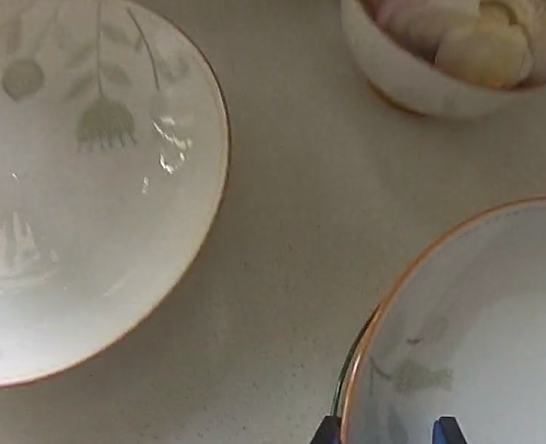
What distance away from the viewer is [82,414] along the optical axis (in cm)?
19.7

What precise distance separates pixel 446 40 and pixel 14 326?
20.5 cm

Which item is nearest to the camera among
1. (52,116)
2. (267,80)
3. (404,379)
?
(404,379)

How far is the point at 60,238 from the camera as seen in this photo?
0.738 ft

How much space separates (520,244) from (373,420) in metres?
0.078

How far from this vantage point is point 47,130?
0.245 meters

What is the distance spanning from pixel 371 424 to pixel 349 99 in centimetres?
18.4

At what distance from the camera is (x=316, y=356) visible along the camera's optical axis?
0.225 m

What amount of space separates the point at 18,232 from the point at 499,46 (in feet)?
0.695

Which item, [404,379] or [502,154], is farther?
[502,154]

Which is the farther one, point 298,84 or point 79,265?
point 298,84

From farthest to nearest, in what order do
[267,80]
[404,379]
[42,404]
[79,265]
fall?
[267,80]
[79,265]
[42,404]
[404,379]

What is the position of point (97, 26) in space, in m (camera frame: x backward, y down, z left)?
(-0.248, -0.093, 0.086)

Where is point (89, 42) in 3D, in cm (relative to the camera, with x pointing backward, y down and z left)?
(-25.0, -8.6, 9.0)

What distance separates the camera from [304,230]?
0.818ft

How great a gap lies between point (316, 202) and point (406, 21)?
0.295 feet

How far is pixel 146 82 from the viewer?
24.9cm

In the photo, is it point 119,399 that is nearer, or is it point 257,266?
point 119,399

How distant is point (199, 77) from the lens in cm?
23.3

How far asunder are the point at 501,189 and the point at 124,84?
0.199m

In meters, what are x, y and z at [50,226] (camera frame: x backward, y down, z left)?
(-0.226, 0.000, 0.095)

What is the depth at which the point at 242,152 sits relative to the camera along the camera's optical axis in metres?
0.260

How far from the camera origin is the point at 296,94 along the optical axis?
28.2cm
